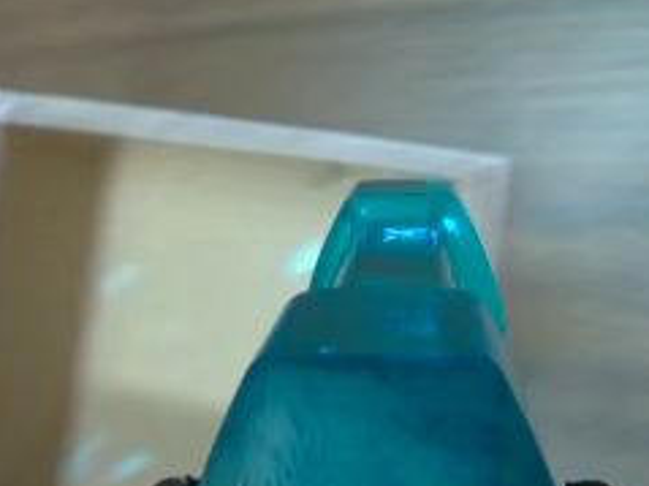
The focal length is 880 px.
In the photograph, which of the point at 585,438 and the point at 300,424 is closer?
the point at 300,424

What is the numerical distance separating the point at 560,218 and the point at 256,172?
0.444 ft

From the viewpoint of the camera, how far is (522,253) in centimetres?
37.0

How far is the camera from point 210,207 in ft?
1.325

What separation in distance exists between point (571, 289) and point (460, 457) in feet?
1.002

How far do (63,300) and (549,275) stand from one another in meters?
0.212

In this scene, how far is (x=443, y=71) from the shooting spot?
1.246ft

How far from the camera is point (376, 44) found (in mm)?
388

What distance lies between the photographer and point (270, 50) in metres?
0.400

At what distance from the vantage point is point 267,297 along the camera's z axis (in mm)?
397

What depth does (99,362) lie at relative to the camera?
1.369 ft

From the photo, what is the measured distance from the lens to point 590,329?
363mm

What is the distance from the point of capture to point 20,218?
352mm

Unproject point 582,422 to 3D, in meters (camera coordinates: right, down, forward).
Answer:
(0.108, 0.074, 0.363)

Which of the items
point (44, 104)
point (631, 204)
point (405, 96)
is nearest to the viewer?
point (44, 104)

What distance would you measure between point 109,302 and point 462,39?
0.201m

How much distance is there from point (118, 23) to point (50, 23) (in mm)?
36

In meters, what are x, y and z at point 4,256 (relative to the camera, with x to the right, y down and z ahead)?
(-0.122, 0.005, 0.347)

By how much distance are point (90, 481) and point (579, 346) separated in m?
0.231

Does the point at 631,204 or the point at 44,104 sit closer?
the point at 44,104

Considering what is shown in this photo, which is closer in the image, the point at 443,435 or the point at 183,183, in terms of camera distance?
the point at 443,435

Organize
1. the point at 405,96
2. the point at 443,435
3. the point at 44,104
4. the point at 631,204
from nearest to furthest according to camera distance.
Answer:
the point at 443,435
the point at 44,104
the point at 631,204
the point at 405,96

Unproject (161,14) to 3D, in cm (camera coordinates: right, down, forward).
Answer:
(-7.6, -10.7, 41.4)
